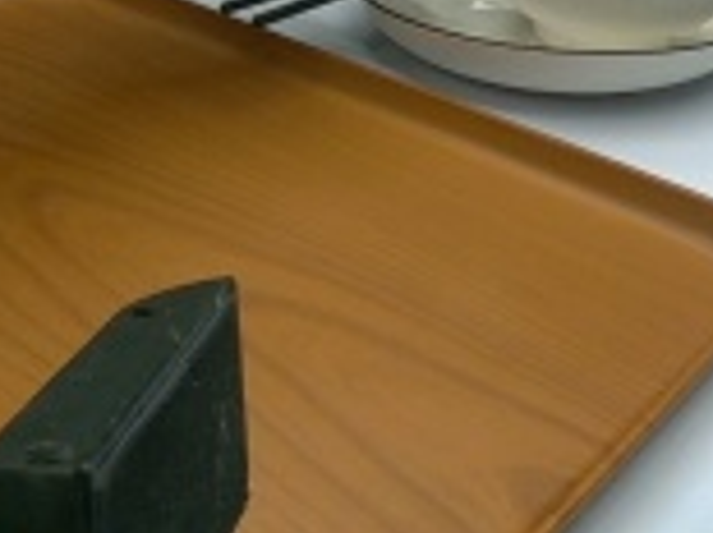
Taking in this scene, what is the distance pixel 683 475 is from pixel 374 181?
14.7 cm

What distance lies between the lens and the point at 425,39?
37.4cm

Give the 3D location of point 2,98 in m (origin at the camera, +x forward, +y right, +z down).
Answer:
(0.380, -0.126, -0.060)

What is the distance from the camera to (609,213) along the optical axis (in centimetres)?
30.9

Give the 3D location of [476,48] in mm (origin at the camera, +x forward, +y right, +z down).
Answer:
(361, 44, -79)

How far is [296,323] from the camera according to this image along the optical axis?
26.7 cm

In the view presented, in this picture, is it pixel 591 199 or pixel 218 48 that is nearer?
pixel 591 199

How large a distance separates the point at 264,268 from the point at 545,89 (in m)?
0.140

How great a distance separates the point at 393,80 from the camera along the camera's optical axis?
14.38 inches

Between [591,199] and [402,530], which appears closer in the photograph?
[402,530]

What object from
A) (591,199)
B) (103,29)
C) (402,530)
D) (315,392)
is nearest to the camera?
(402,530)

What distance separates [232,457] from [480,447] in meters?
0.133

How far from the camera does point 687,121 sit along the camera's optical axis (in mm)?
370

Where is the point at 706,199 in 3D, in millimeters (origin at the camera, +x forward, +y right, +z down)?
(294, 107, -20)

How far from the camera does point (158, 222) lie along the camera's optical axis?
12.17 inches

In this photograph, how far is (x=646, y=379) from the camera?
246mm

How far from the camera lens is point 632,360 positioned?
251 millimetres

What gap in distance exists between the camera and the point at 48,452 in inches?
2.90

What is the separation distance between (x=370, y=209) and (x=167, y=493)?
232 mm

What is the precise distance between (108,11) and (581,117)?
0.213 metres

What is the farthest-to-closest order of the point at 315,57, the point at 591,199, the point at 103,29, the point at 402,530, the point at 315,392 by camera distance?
1. the point at 103,29
2. the point at 315,57
3. the point at 591,199
4. the point at 315,392
5. the point at 402,530

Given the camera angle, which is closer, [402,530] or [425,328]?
[402,530]

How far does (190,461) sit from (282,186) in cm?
24.1
